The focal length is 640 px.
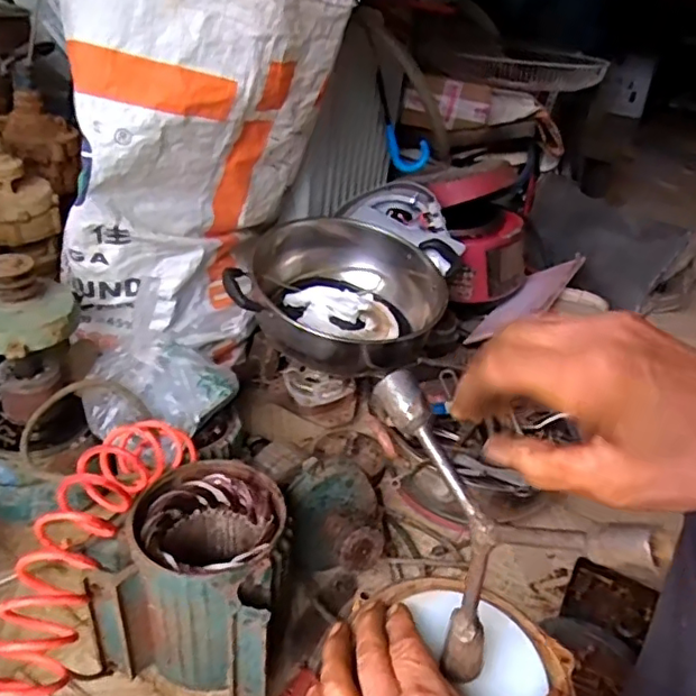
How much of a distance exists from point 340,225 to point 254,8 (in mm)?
482

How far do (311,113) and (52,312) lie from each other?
19.49 inches

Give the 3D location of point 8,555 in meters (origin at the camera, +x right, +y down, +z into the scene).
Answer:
(-0.470, 0.287, 0.883)

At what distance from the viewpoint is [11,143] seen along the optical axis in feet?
3.805

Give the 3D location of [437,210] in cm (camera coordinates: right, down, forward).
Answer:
(18.3, -28.1, 130.4)

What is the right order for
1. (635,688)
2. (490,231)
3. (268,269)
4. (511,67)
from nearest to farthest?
(635,688) < (268,269) < (490,231) < (511,67)

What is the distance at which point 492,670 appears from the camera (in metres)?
0.395

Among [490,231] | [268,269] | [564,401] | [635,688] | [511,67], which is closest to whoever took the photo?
[564,401]

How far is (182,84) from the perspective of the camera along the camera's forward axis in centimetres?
80.3

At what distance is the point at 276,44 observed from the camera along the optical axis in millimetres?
826

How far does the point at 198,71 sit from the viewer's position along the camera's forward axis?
81.4 centimetres

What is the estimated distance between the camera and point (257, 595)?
26.29 inches

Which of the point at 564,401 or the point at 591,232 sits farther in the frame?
the point at 591,232

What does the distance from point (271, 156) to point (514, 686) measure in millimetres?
836

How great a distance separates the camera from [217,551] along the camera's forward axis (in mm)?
816

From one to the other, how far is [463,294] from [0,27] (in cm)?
103.4

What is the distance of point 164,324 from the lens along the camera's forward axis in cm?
103.4

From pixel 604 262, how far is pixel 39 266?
1.234 meters

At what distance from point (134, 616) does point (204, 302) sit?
539 millimetres

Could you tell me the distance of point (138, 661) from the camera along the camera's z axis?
0.723 meters

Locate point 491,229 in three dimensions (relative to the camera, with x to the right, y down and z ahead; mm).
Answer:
(323, -267, 1437)

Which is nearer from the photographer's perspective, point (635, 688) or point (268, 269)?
point (635, 688)

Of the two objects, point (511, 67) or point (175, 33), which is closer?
point (175, 33)
